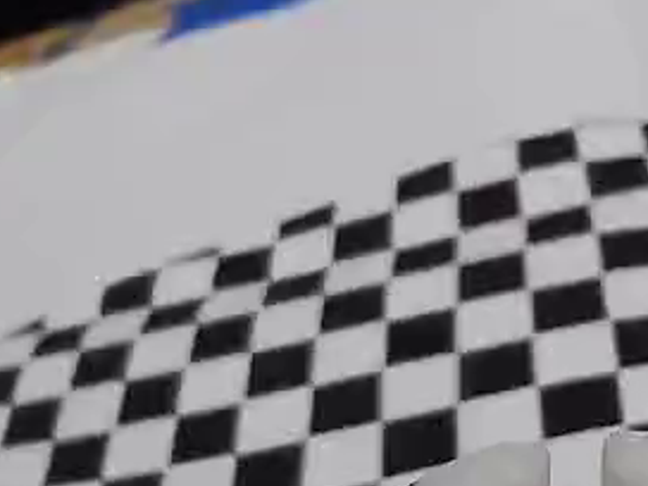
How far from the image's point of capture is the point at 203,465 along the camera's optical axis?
1.119ft

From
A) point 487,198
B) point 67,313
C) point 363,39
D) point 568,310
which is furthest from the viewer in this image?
point 363,39

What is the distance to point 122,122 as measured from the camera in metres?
0.544

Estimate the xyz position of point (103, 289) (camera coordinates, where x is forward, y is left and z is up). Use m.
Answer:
(0.436, 0.075, -0.016)

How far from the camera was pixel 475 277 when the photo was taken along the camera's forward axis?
1.209 feet

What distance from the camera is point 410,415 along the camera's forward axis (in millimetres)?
329

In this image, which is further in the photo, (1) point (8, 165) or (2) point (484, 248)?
(1) point (8, 165)

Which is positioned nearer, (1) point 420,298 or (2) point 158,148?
(1) point 420,298

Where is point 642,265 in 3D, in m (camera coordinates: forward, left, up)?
(0.349, -0.086, -0.006)

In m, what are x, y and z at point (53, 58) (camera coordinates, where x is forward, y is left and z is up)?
(0.640, 0.139, 0.092)

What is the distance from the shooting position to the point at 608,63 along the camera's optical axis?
446 mm

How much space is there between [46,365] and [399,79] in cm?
17.4

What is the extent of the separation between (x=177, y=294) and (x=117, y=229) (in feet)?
0.198

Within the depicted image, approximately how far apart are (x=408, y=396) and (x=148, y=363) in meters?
0.091

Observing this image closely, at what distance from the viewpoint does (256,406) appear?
354 mm

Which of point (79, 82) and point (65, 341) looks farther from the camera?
point (79, 82)

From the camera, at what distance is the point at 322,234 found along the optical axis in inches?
16.51

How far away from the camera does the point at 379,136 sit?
0.457 m

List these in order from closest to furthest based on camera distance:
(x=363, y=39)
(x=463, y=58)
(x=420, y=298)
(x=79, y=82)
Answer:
1. (x=420, y=298)
2. (x=463, y=58)
3. (x=363, y=39)
4. (x=79, y=82)

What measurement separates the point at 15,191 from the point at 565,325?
0.273 meters

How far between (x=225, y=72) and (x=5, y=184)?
0.345 feet

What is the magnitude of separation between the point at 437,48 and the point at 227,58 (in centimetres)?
10.6

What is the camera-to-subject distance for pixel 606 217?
14.70 inches
